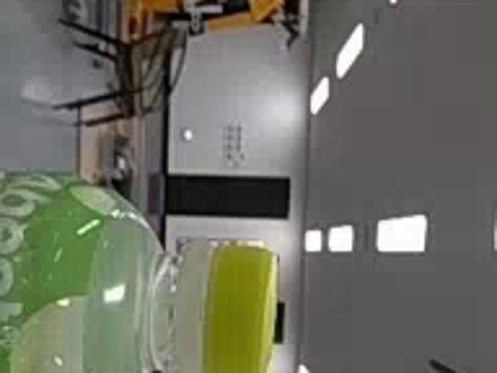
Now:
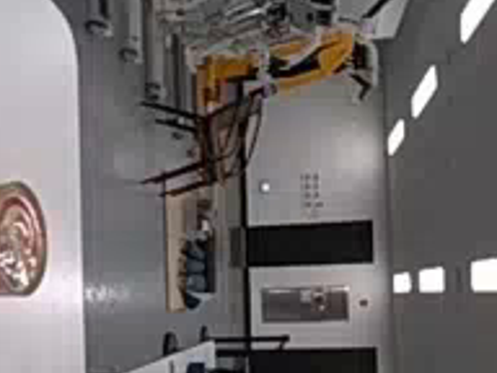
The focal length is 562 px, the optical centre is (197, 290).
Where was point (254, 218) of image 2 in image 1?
[175, 166]
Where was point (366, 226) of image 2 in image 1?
[284, 183]
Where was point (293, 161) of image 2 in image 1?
[218, 111]
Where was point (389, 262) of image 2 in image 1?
[303, 220]
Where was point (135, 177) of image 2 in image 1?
[48, 101]
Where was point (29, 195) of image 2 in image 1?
out of view
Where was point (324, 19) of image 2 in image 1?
out of view
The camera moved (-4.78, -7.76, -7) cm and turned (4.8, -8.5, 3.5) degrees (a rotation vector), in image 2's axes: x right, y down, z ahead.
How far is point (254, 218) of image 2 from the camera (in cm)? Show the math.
Match in image 1: (175, 166)
Lens distortion: small
Without the rotation = (175, 166) rotated by (-4.8, 8.5, -3.5) degrees = (252, 213)
Shift in y = 213 − 218 = -5 px, too small to triangulate
Estimated depth ≈ 858.5 cm
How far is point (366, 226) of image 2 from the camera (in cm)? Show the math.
Match in image 1: (284, 183)
Lens distortion: small
Without the rotation = (284, 183) rotated by (-4.8, 8.5, -3.5) degrees = (365, 221)
Shift in y = 221 − 226 = -5 px, too small to triangulate
Estimated depth ≈ 835.2 cm
